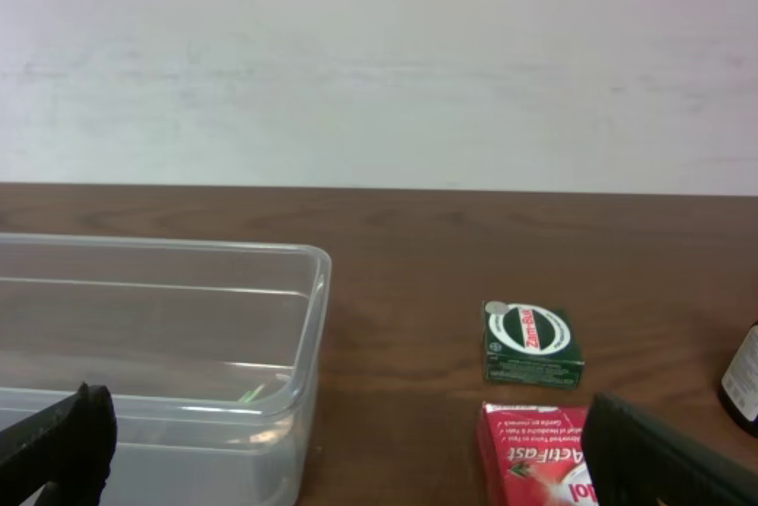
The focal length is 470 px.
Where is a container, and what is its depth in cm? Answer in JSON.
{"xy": [175, 321], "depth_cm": 32.4}
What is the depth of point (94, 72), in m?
0.548
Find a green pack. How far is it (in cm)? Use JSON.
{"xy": [532, 350], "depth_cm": 31.7}
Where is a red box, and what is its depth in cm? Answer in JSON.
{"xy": [538, 481], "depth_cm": 22.5}
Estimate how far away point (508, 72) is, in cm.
52.7
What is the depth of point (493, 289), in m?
0.421
